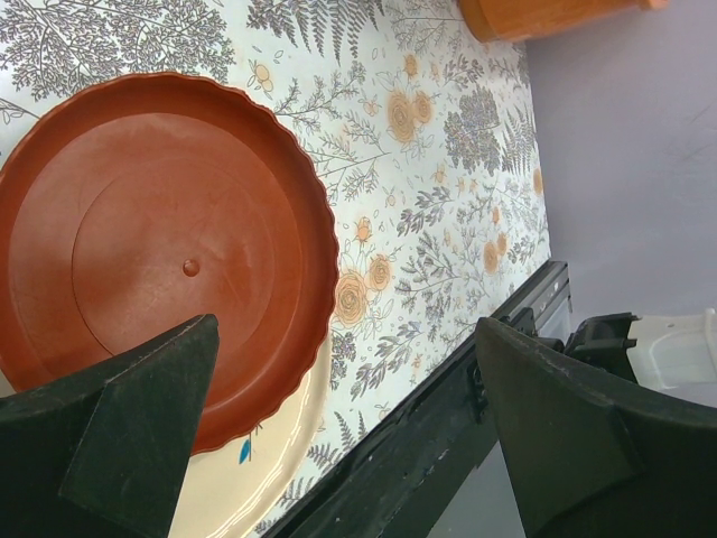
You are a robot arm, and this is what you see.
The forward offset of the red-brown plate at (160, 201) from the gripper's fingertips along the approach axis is 0.07 m.
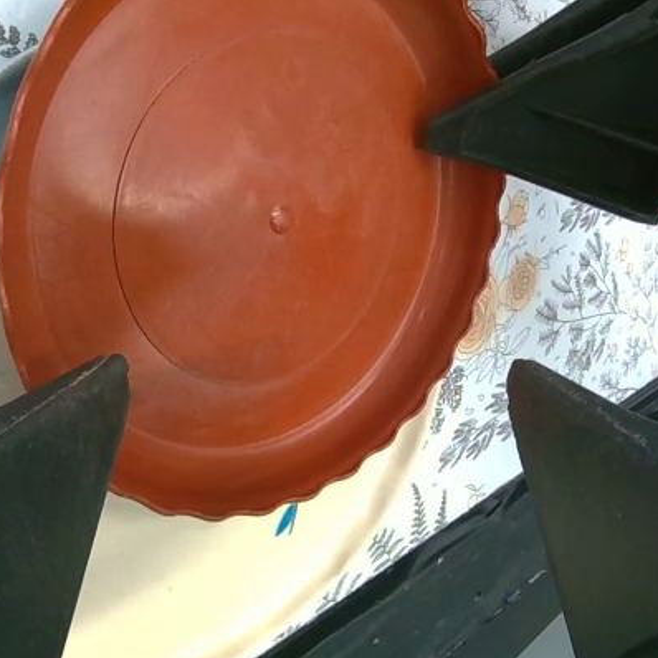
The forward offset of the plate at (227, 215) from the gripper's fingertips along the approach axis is 0.05 m.
